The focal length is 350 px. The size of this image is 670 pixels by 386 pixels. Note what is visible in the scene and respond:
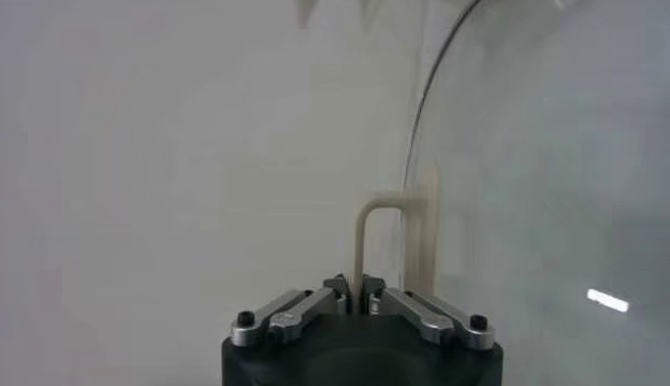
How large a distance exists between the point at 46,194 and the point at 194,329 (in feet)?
1.086

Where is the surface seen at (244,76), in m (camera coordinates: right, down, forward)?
(-0.148, -0.189, 0.579)

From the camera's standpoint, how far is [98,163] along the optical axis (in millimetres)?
580

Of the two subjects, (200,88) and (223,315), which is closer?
(200,88)

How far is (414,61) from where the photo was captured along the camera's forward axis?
57.7 cm

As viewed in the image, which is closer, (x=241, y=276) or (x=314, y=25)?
(x=314, y=25)

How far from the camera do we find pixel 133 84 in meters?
0.572

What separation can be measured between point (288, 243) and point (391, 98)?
300mm

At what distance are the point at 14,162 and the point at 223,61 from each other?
0.373 metres

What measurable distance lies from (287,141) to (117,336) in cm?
45.2

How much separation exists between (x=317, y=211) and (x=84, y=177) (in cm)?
38.7

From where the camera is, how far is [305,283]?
0.613 meters

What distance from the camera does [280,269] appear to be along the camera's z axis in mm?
617

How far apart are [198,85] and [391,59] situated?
1.046ft

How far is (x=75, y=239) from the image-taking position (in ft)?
1.932

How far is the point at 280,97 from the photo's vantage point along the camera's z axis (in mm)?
584

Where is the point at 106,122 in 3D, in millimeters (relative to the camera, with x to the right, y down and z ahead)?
(-372, -115, 575)

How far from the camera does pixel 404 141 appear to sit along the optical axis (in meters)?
0.588

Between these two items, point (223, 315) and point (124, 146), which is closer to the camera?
point (124, 146)

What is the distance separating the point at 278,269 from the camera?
61.7 cm

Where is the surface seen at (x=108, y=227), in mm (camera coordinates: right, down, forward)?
(-379, 58, 592)
